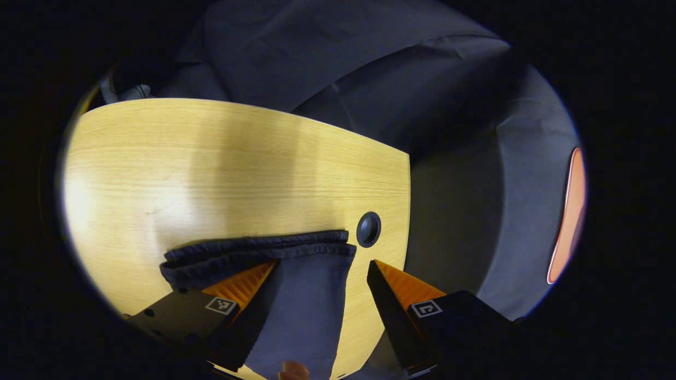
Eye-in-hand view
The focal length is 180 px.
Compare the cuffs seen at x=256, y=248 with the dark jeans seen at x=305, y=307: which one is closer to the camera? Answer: cuffs
